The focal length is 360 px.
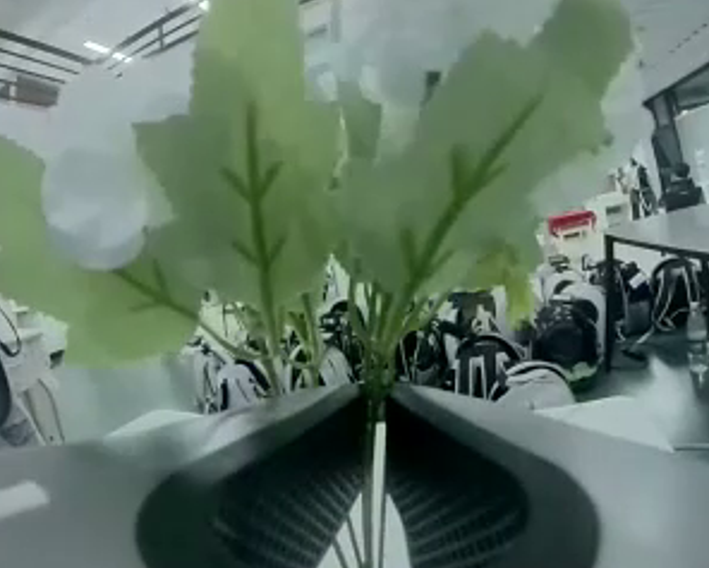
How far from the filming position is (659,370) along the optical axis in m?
1.420

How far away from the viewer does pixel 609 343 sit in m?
1.542

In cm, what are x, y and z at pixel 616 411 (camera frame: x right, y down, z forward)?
(26.4, 14.2, 32.1)

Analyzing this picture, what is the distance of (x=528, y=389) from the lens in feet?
3.359

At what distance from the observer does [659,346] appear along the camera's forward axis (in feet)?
5.219

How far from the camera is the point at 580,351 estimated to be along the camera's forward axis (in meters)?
1.482

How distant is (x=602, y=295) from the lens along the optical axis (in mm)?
1689

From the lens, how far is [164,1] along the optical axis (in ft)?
15.038

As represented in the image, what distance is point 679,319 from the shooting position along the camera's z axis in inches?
62.97

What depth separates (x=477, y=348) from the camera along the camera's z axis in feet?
4.784
